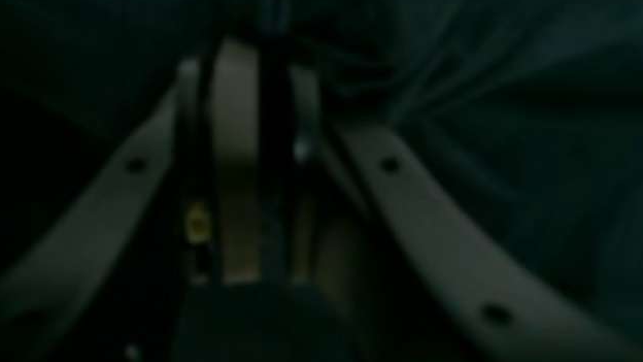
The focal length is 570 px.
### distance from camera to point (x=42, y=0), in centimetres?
About 14.7 cm from the camera.

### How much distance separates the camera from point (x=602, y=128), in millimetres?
I'd say 177 mm.

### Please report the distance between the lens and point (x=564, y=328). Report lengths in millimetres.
The depth is 60 mm.

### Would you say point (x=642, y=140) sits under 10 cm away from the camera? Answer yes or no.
No.

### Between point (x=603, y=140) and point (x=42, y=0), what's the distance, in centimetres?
16.9 cm or so.

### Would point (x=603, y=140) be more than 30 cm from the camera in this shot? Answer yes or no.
No.

